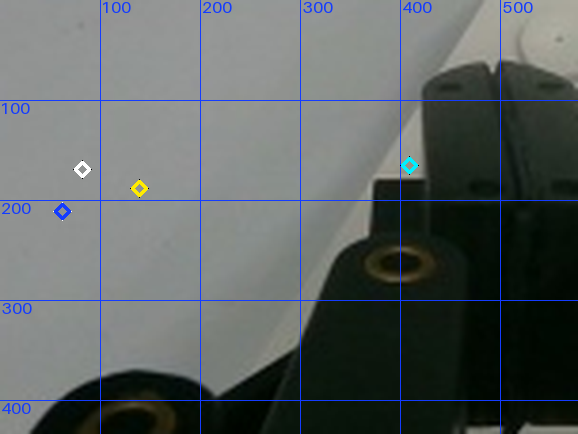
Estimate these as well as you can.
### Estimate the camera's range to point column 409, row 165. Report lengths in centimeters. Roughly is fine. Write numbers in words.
Fourteen centimetres.

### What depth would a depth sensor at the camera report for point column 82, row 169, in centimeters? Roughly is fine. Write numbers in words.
Twenty centimetres.

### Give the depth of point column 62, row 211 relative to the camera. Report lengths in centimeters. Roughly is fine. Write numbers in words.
Nineteen centimetres.

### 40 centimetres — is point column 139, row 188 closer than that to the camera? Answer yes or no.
Yes.

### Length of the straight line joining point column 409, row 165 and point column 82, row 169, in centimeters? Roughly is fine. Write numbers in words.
Nine centimetres.

